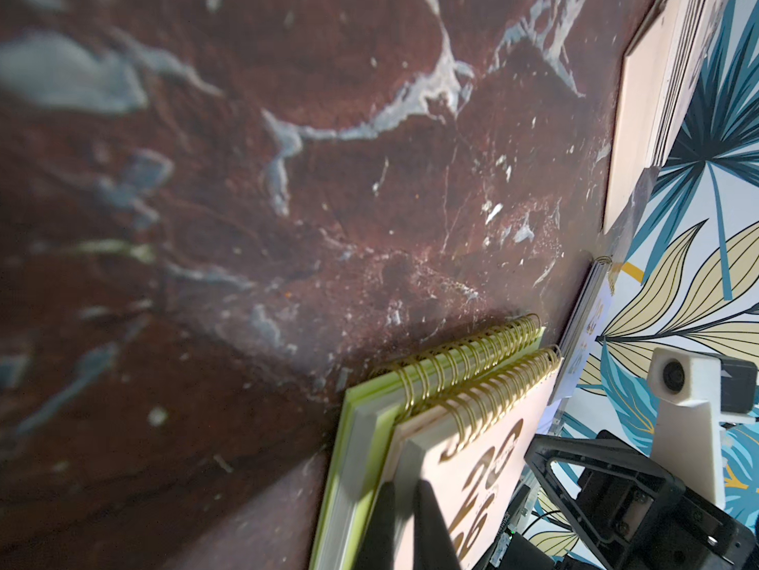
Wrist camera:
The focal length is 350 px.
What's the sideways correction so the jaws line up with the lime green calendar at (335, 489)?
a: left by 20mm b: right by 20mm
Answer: a
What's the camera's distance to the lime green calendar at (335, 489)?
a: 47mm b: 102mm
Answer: b
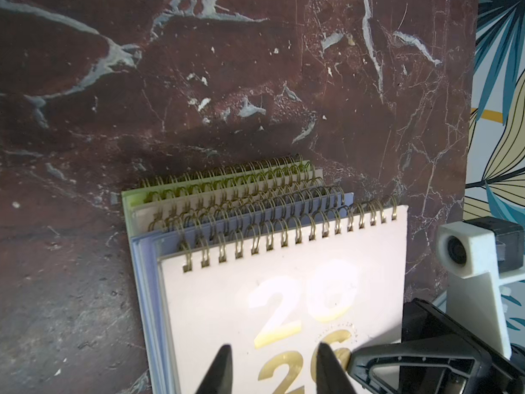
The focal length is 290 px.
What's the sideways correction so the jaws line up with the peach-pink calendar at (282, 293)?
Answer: Right by 5mm.
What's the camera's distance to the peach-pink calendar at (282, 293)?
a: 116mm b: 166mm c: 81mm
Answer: b
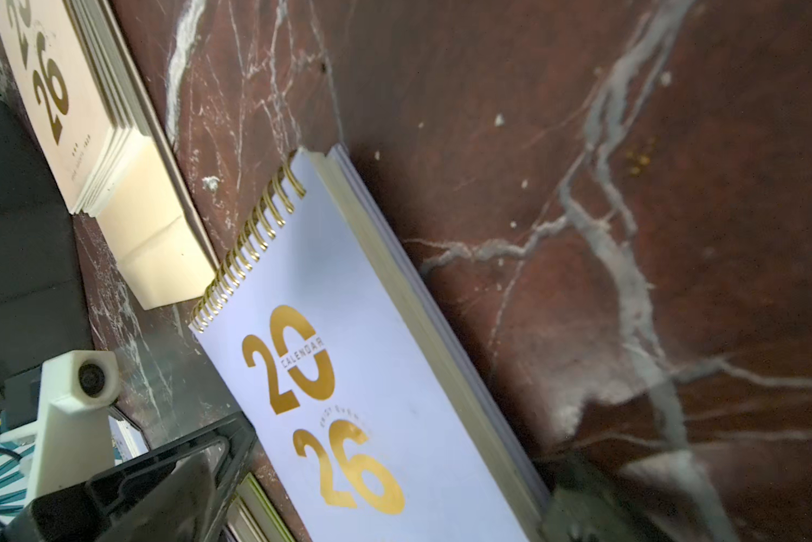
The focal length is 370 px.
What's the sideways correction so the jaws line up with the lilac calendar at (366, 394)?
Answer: Left by 6mm.
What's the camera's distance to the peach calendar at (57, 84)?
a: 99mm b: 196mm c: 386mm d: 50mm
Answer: b
